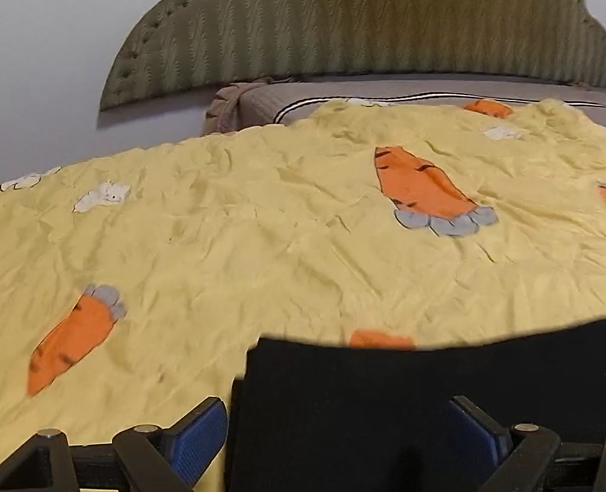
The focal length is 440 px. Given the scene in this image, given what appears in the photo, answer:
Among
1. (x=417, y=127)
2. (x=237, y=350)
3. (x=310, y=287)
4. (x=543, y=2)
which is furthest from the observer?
(x=543, y=2)

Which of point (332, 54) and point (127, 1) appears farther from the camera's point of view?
point (332, 54)

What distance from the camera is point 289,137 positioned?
60.8cm

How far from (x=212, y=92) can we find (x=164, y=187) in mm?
823

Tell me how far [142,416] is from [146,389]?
19 mm

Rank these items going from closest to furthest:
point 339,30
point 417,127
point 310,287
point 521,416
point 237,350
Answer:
point 521,416, point 237,350, point 310,287, point 417,127, point 339,30

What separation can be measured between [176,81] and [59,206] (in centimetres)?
78.1

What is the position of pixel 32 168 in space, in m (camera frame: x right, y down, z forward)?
(-0.789, -0.248, 1.110)

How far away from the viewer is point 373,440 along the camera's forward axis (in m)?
0.170

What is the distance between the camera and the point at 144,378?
0.242 m

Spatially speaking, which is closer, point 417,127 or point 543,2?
point 417,127

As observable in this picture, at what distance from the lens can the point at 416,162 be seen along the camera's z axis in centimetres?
50.5

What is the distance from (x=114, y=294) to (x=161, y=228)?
0.312 ft

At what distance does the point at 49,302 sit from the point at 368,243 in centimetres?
26.1

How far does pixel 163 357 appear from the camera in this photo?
25.6 cm

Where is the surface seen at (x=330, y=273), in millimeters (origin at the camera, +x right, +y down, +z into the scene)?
(20, 20, 321)

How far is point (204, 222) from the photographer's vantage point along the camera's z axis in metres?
0.394

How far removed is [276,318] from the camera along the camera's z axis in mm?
282

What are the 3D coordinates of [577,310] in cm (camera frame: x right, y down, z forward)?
(20.0, 4.3, 27.7)

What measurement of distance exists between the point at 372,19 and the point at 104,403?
1.296 meters

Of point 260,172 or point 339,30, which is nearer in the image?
point 260,172

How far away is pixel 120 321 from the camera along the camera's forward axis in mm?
286

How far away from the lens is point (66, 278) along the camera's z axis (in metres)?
0.330
